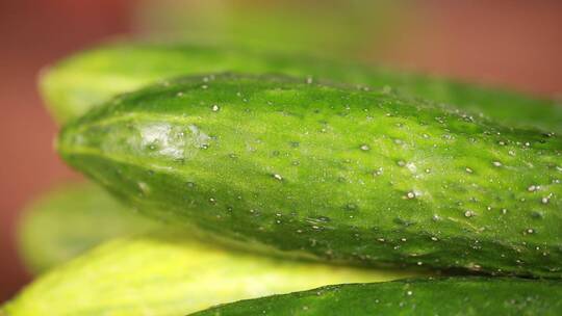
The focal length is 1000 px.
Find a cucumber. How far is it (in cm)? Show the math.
Location: (73, 225)
Edges: (19, 239), (156, 221)
Apparent span = √((156 − 19)² + (239 − 221)²) = 138 px
Real span ≈ 3.4 cm
Depth = focal length × real span ÷ apparent span = 1000 × 3.4 ÷ 138 = 24.6 cm
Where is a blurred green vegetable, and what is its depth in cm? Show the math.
Location: (203, 59)
Edges: (45, 72), (561, 109)
Apparent span = √((561 − 45)² + (109 − 72)²) = 517 px
Real span ≈ 11.1 cm
Depth = focal length × real span ÷ apparent span = 1000 × 11.1 ÷ 517 = 21.5 cm
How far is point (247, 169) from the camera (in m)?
0.175
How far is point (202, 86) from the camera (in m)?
0.182
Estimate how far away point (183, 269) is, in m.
0.194
